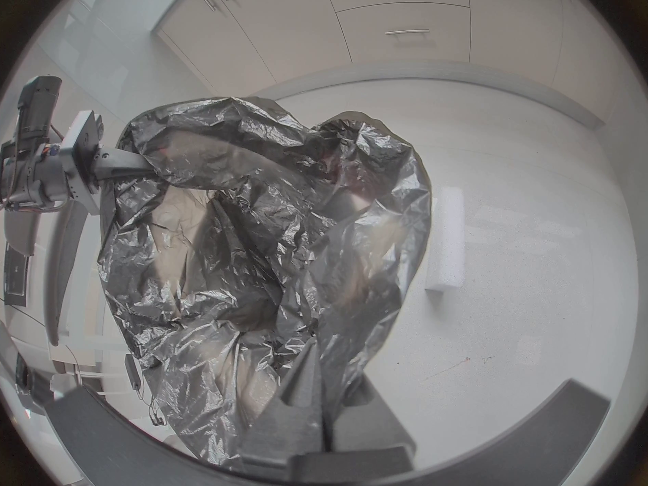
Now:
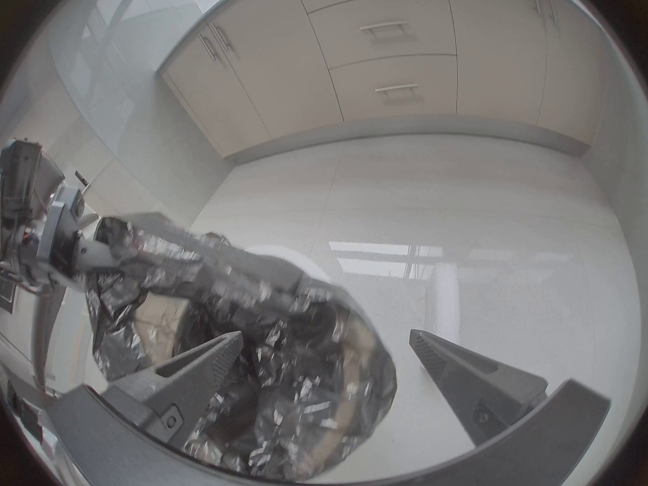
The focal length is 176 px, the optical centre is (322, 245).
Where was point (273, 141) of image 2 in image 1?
[278, 86]
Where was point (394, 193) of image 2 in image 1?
[404, 131]
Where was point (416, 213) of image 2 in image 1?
[424, 150]
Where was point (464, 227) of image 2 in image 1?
[471, 166]
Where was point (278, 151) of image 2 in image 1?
[283, 96]
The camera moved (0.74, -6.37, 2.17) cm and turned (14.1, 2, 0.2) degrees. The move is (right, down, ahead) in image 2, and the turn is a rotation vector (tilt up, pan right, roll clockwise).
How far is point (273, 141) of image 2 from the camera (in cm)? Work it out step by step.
Match in image 1: (278, 86)
Lens distortion: too large to triangulate
Estimated depth ≈ 83.1 cm
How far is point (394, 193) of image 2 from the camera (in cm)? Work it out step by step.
Match in image 1: (404, 131)
Lens distortion: too large to triangulate
Estimated depth ≈ 49.6 cm
